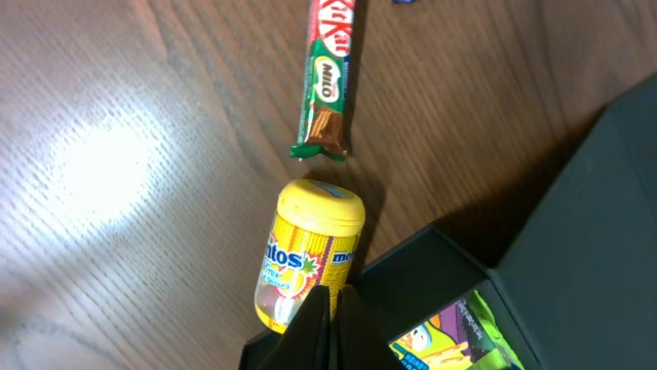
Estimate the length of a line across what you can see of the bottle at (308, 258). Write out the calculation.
Actual span: about 5.4 cm
Opposite edges: (266, 248), (348, 269)
Span in pixels = sqrt((348 - 266)^2 + (269 - 248)^2) = 85 px
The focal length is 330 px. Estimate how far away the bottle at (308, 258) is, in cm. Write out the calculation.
Depth = focal length * actual span / span in pixels = 330 * 5.4 / 85 = 21.0 cm
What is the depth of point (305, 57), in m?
0.23
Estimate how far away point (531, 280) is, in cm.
19.7
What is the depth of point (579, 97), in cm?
25.0
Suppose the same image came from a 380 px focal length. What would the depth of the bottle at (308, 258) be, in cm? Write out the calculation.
Depth = focal length * actual span / span in pixels = 380 * 5.4 / 85 = 24.1 cm
